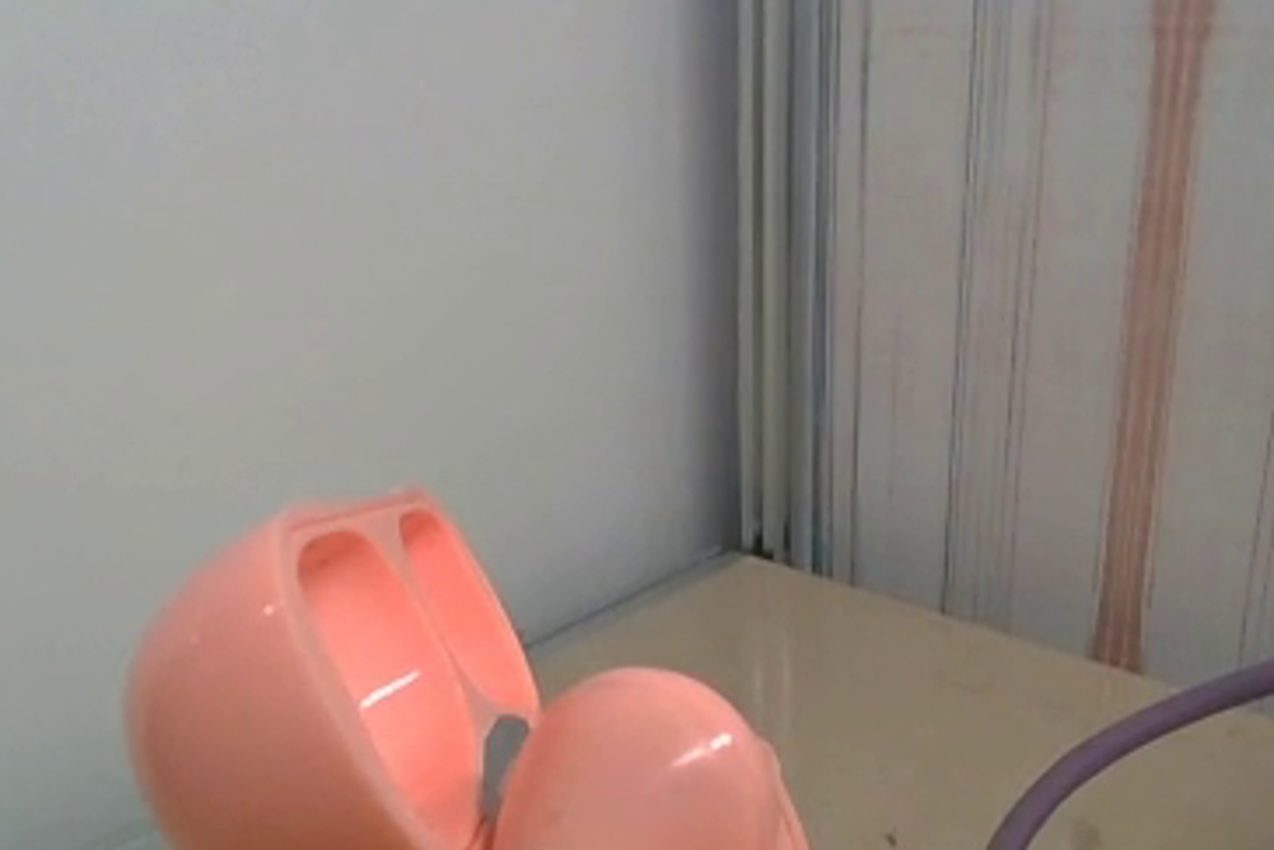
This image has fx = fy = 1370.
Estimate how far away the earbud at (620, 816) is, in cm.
7.4
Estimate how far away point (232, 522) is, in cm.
73.7
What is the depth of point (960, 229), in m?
0.83
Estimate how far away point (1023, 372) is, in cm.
82.9
